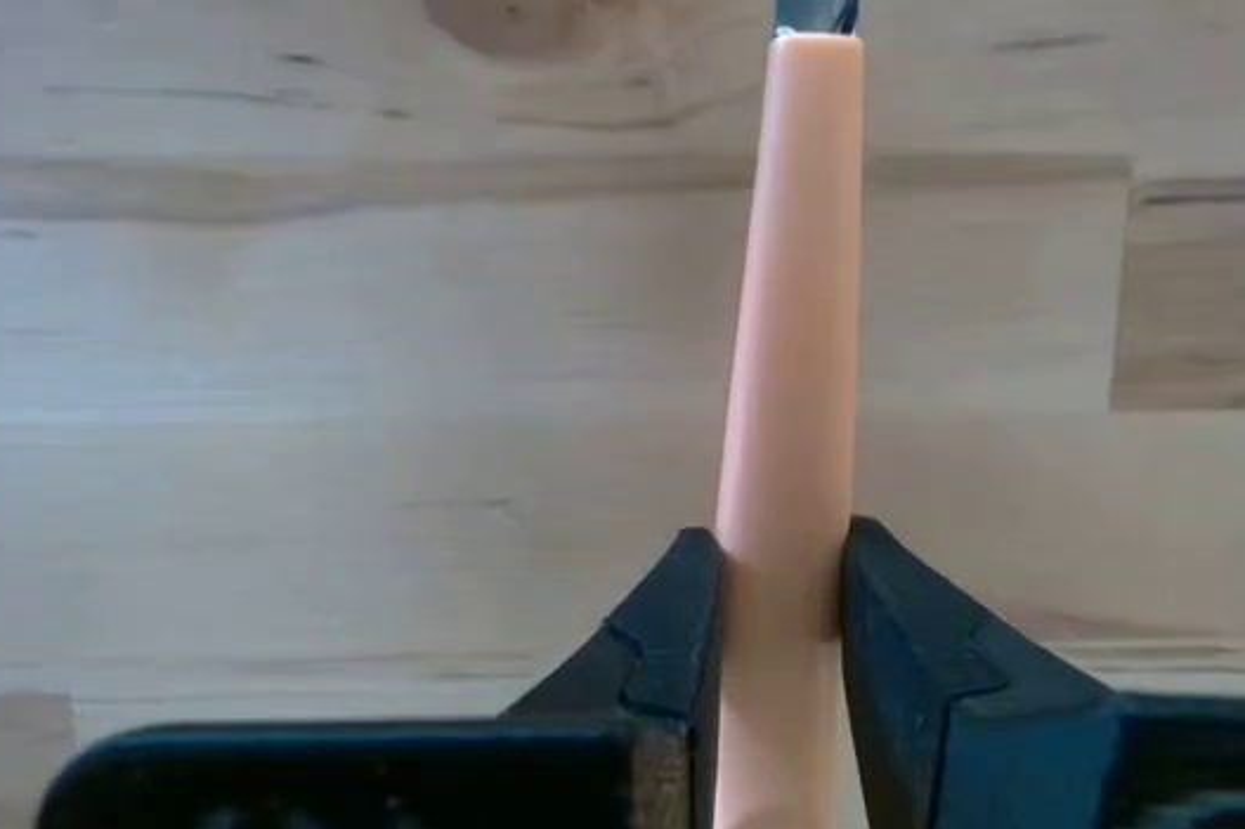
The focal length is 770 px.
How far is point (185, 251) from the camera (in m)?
0.126
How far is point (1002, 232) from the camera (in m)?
0.128
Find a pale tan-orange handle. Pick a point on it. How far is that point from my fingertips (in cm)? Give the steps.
Where the fingertips would meet: at (774, 558), depth: about 10.9 cm
Pale tan-orange handle: at (787, 447), depth: about 9.5 cm
Forward = object depth - fingertip depth = 9.5 - 10.9 = -1.4 cm
Right of the fingertips: about 0.0 cm
Down from the fingertips: about -1.6 cm
Total distance = sqrt(forward^2 + right^2 + down^2) = sqrt((-1.4)^2 + 0.0^2 + (-1.6)^2) = 2.1 cm
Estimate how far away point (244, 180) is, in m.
0.124
